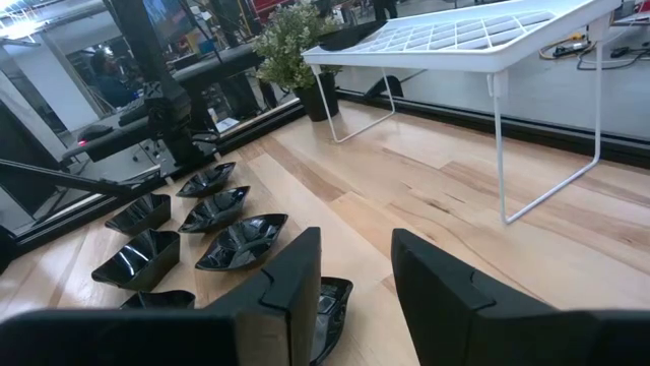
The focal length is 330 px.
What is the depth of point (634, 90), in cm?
212.3
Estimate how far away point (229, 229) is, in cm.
38.5
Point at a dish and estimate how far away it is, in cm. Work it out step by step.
Location: (240, 247)
Edges: (213, 270), (277, 213)
Apparent span = sqrt((277 - 213)**2 + (270 - 213)**2) = 86 px
Actual span ~ 9.3 cm
Distance = focal length * actual span / apparent span = 330 * 9.3 / 86 = 35.7 cm
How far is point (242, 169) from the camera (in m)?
0.600
